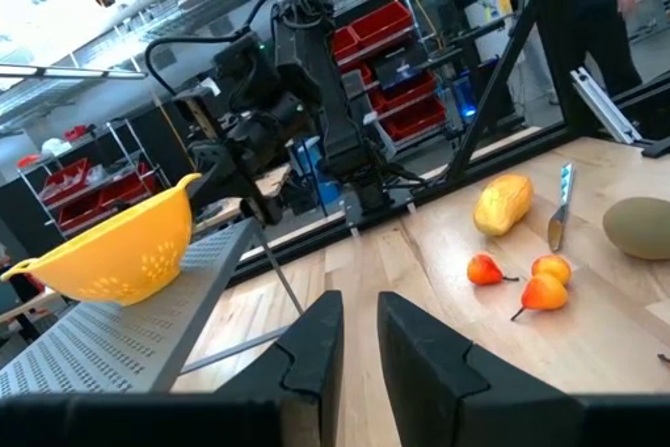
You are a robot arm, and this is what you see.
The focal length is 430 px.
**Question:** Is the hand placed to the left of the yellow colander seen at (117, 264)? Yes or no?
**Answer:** no

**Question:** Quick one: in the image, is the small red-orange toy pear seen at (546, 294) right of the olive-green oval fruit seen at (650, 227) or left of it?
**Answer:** left

